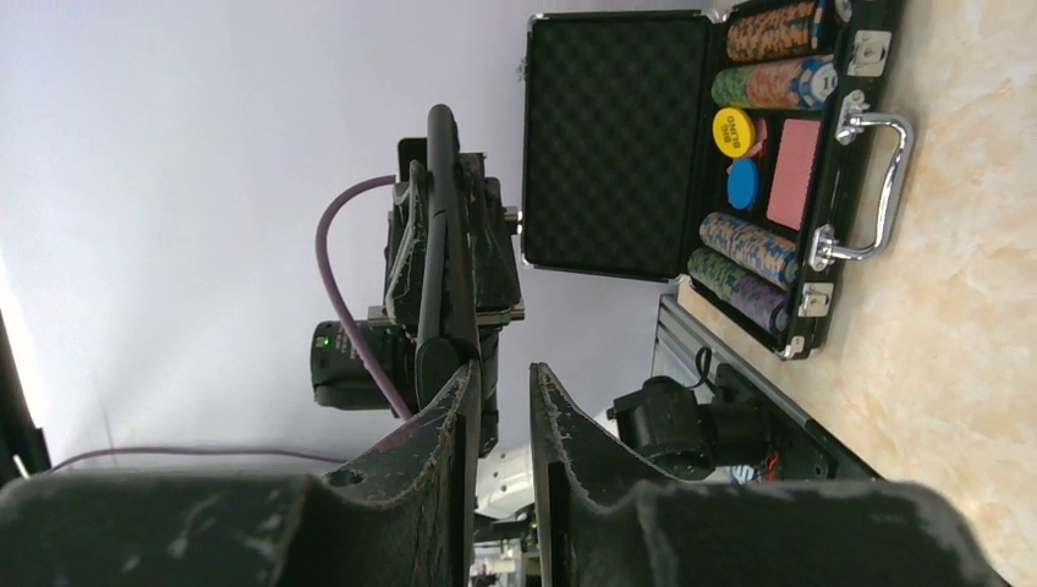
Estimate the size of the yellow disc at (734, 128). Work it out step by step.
Actual span ≈ 4.9 cm
Edges: (734, 108), (734, 158)
Span in the image = 158 − 108 = 50 px
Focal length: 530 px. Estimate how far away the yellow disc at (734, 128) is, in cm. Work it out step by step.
Depth = focal length × actual span / span in the image = 530 × 4.9 / 50 = 51.9 cm
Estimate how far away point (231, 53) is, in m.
0.645
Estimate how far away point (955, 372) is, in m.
0.327
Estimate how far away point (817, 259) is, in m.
0.405
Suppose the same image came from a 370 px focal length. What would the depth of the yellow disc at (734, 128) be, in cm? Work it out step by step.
Depth = focal length × actual span / span in the image = 370 × 4.9 / 50 = 36.3 cm
